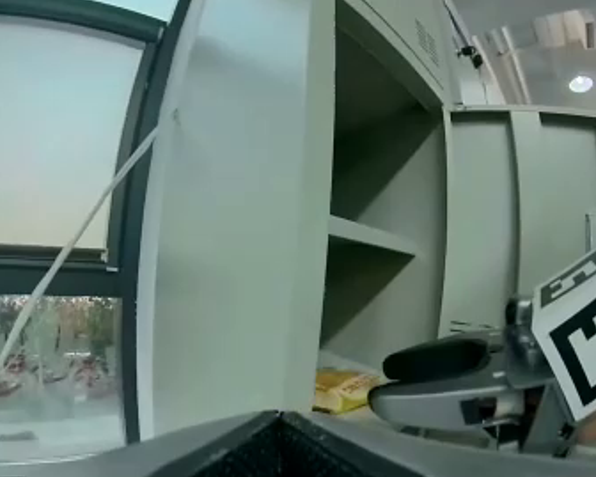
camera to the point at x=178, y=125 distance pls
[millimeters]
About 473 mm.
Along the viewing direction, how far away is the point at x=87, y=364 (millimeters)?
Depth: 613 mm.
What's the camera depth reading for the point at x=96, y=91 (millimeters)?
Roughly 667 mm.
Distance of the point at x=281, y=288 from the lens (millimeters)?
Depth: 167 mm.
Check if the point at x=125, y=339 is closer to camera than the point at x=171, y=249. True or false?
False
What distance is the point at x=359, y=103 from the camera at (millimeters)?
Maybe 414 mm.
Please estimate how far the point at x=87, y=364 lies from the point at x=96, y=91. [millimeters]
They're about 850 mm apart.
